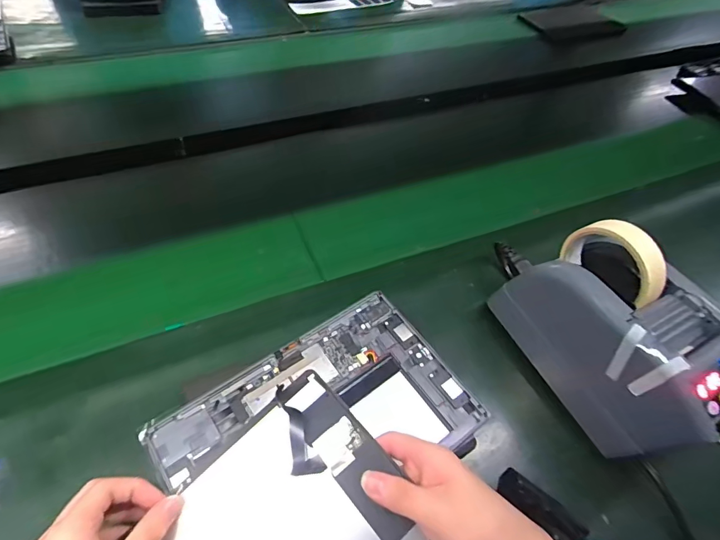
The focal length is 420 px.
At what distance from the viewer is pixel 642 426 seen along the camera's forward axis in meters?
0.363

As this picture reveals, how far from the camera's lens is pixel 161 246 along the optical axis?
62.0 cm

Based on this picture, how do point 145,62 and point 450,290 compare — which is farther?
point 145,62

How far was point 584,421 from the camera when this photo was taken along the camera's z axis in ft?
1.366

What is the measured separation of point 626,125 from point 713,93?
34.7 cm

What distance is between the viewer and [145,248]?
611mm

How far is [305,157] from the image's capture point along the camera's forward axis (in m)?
1.473

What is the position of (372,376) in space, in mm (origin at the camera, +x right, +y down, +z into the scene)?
(12, 102, 405)

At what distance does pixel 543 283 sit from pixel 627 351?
92 millimetres

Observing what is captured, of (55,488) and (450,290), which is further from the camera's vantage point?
(450,290)

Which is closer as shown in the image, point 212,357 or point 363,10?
point 212,357

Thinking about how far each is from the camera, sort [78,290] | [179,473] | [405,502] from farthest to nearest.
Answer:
[78,290] > [179,473] > [405,502]

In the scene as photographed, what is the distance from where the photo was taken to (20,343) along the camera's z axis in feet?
1.651

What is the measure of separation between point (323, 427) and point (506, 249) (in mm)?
311

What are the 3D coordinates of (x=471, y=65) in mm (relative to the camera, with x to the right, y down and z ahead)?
(315, -577, 1189)

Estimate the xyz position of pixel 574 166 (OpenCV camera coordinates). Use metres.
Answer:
(0.562, -0.273, 1.110)

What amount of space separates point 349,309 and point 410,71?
1044mm

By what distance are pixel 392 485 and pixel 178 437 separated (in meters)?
0.183

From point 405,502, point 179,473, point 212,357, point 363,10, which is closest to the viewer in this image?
point 405,502

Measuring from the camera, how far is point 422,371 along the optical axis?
16.16 inches

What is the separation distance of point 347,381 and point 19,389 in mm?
327

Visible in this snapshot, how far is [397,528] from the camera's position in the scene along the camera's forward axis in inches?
11.91

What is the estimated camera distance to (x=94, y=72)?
110.2 cm
